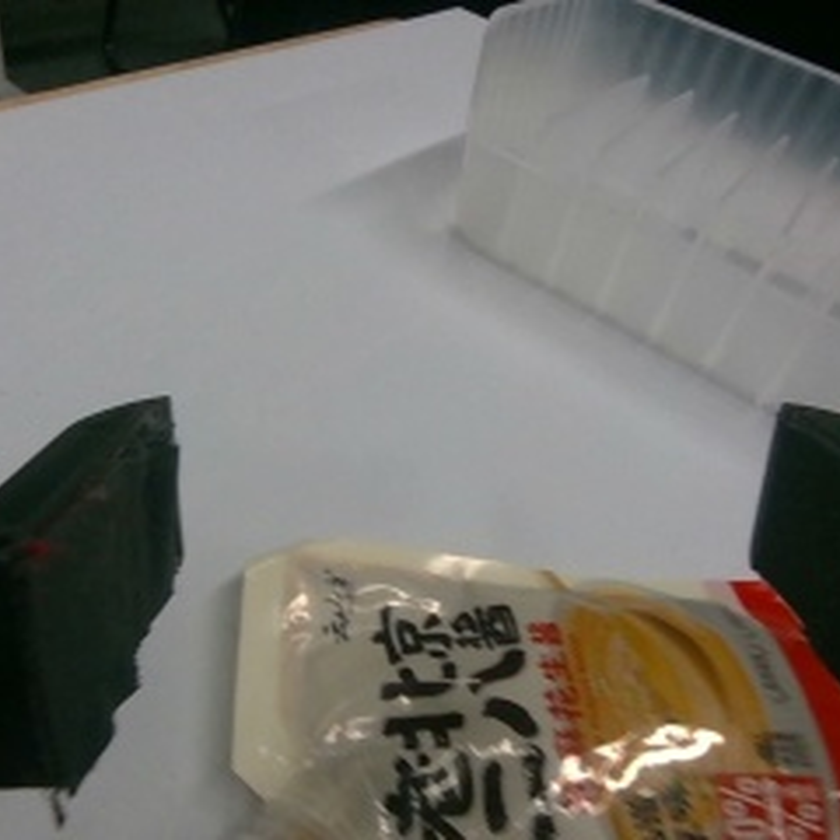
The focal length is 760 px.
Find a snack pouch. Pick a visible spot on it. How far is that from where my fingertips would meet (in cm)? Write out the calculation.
Where the fingertips would meet: at (468, 464), depth ≈ 11.2 cm
Snack pouch: at (568, 698), depth ≈ 17.4 cm
Ahead = object depth - fingertip depth = 17.4 - 11.2 = 6.2 cm
Right of the fingertips ≈ 2.9 cm
Down from the fingertips ≈ 5.8 cm
Distance = sqrt(ahead^2 + right^2 + down^2) = sqrt(6.2^2 + 2.9^2 + 5.8^2) = 9.0 cm
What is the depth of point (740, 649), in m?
0.194
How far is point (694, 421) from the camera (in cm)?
28.6
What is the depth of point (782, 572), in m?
0.095
